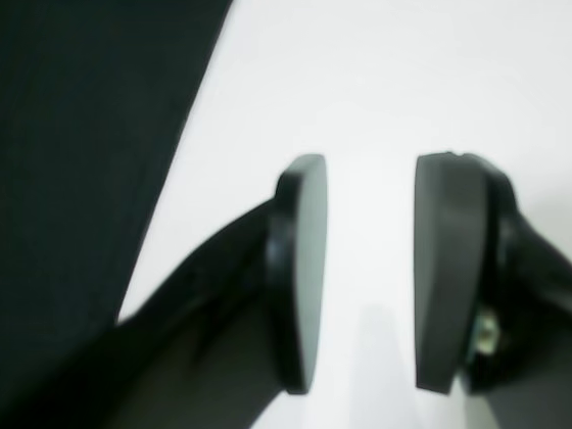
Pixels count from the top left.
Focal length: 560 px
For this image, determine the depth of the spot at (7, 334).
Answer:
26.0 centimeters
Farther one, the spot at (398, 92) or the spot at (273, 278)?
Answer:
The spot at (398, 92)
Tell me which of the spot at (470, 80) and the spot at (16, 57) is more distant from the lens.
Answer:
The spot at (16, 57)
Please tell me the depth of the spot at (29, 58) as seen from the camera.
Answer:
32.0 centimeters
What depth does the camera see the spot at (17, 89) at?
Answer:
31.5 centimeters
What's the straight distance from the spot at (398, 92) over to the spot at (17, 89)?
Answer:
20.5 centimeters
What distance is there between the spot at (7, 334) and the spot at (16, 57)?
Answer:
15.0 centimeters
